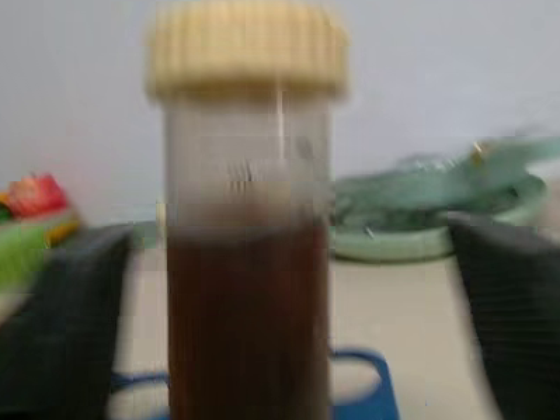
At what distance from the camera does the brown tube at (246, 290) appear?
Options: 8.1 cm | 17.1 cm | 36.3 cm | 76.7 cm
8.1 cm
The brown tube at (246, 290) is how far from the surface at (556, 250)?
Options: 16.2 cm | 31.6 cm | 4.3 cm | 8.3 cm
4.3 cm
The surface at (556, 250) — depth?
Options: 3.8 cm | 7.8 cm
7.8 cm
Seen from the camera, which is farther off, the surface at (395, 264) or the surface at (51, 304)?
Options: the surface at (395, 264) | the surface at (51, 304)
the surface at (395, 264)
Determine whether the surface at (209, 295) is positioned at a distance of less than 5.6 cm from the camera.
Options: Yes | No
No
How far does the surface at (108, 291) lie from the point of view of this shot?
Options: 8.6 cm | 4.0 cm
8.6 cm
